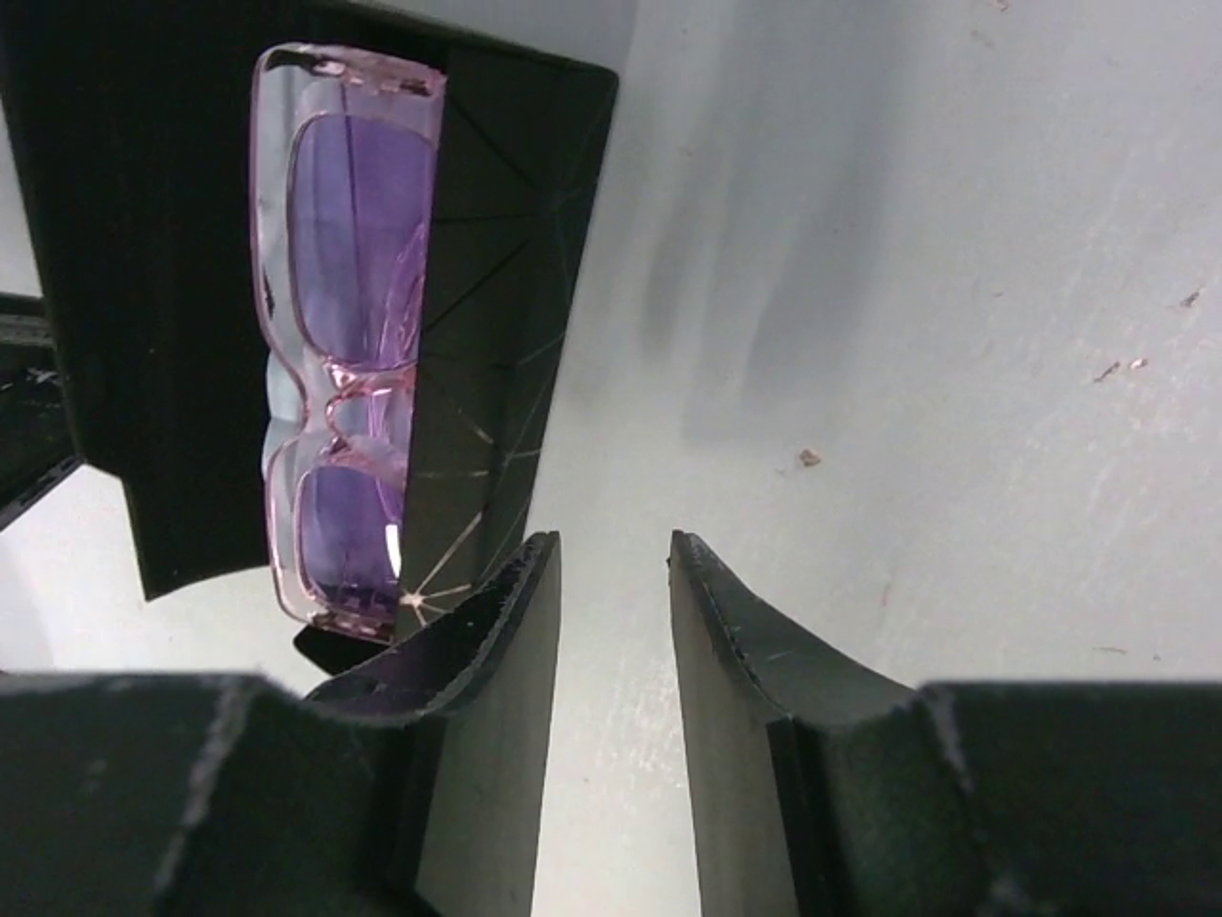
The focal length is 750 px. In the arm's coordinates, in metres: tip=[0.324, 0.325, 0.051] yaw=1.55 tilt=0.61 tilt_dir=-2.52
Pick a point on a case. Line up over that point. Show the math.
Case: at (153, 287)
Going straight down, the gripper lands at: (664, 487)
Offset right in the picture ≈ -0.110 m
Offset up in the picture ≈ 0.046 m
Picture right, in the arm's axes = (cos(yaw), sin(yaw)) = (cos(1.55), sin(1.55)) = (0.021, 1.000)
Picture up, in the arm's axes = (-sin(yaw), cos(yaw)) = (-1.000, 0.021)
Move = offset right * picture right + offset up * picture up = -0.110 * (0.021, 1.000) + 0.046 * (-1.000, 0.021) = (-0.048, -0.109) m
Goal = tip + move = (0.324, 0.325) + (-0.048, -0.109) = (0.276, 0.216) m
Length of the move = sqrt((-0.048)^2 + (-0.109)^2) = 0.119 m
Lined up to begin with (within 0.02 m)? 0.119 >= 0.02, so no
